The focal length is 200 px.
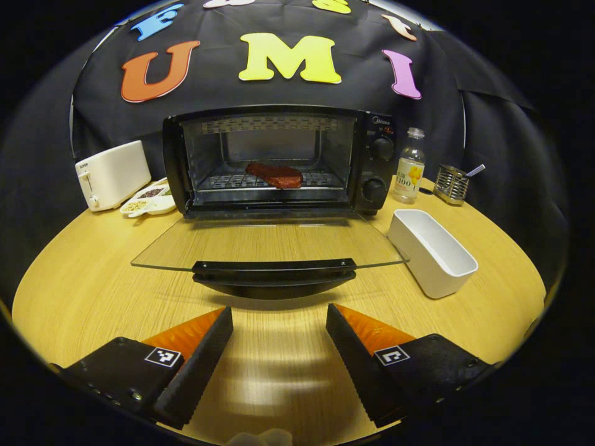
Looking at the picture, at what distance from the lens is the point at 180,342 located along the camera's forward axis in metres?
0.076

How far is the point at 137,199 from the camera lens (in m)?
0.327

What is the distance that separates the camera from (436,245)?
0.222 meters

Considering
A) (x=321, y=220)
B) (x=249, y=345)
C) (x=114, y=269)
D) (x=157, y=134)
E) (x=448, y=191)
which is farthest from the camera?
(x=157, y=134)

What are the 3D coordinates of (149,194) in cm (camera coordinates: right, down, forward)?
(-34.0, -7.8, 36.2)

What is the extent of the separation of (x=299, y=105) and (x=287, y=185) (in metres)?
0.128

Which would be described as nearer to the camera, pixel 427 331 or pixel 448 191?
pixel 427 331

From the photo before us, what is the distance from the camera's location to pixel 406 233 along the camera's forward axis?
215 millimetres

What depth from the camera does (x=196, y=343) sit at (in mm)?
79

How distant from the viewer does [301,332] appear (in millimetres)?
141

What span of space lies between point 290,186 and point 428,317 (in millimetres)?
256

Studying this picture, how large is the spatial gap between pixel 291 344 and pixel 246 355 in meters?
0.037

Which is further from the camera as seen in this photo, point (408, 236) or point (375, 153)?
point (375, 153)

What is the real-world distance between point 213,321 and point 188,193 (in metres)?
0.236

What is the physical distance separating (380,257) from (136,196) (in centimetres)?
50.6

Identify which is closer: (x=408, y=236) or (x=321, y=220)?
(x=408, y=236)

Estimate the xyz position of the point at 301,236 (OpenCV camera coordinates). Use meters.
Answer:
(0.006, 0.022, 0.270)

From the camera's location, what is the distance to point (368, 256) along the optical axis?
235 mm

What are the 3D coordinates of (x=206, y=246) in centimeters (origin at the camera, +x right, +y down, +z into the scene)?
(-12.0, 3.6, 24.0)

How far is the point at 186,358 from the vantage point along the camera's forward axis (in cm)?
6.2

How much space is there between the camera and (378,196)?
0.909 ft

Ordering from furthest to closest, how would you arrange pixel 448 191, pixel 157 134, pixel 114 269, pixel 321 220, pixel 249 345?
pixel 157 134 > pixel 448 191 > pixel 321 220 > pixel 114 269 > pixel 249 345

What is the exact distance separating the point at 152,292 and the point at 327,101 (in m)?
0.676
